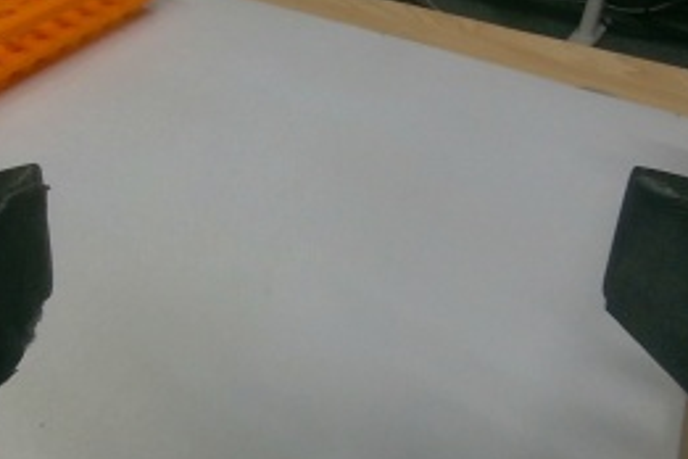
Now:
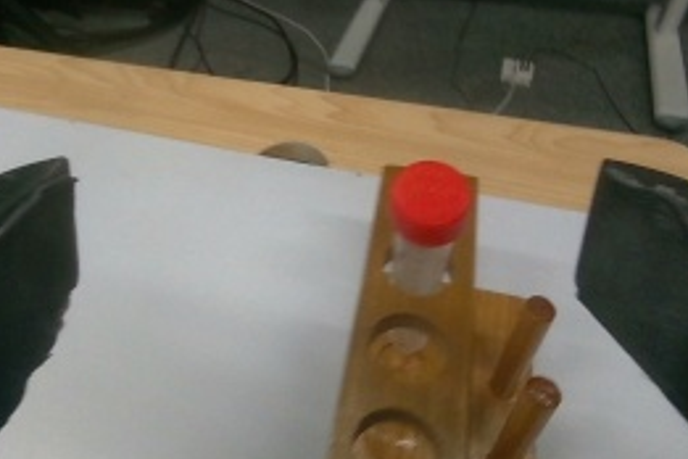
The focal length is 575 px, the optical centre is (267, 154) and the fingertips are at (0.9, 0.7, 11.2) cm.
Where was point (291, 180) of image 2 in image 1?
[610, 112]
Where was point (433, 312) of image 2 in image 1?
out of view
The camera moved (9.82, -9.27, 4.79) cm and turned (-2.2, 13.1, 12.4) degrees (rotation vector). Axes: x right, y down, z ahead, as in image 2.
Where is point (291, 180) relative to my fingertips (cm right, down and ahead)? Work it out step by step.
Match in image 1: (610, 112)
Lens distortion: small
With the camera's turn undone = (610, 112) rotated by (2.2, -13.1, -12.4) degrees = (436, 42)
Shift in x = 436 - 291 = 145 px
Pixels from centre = 436 - 267 = 169 px
Depth = (focal length * move right - pixels from centre * move ahead) / shift = (575 * 9.82 - 169 * 4.79) / 145 = (5646.5 - 809.51) / 145 = 4836.99 / 145 = 33.4 cm
Right of the camera = (x - centre x) * depth / focal length = (291 - 267) * 33.4 / 575 = 1.4 cm
Down from the camera = (y - centre y) * depth / focal length = (180 - 154) * 33.4 / 575 = 1.5 cm
From the fingertips = (right, down, depth) - fingertips = (1.4, 1.5, 33.4) - (0.9, 0.7, 11.2) = (0.5, 0.8, 22.2) cm
Between the fingers? no
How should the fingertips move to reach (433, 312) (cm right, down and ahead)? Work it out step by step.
Match in image 1: out of view, so can't triangulate
Depth ~ 17.2 cm
Right of the camera = (x - centre x) * depth / focal length = (433 - 267) * 17.2 / 575 = 5.0 cm
Down from the camera = (y - centre y) * depth / focal length = (312 - 154) * 17.2 / 575 = 4.7 cm
From the fingertips = (right, down, depth) - fingertips = (5.0, 4.7, 17.2) - (0.9, 0.7, 11.2) = (4.1, 4.0, 6.0) cm
Between the fingers? no
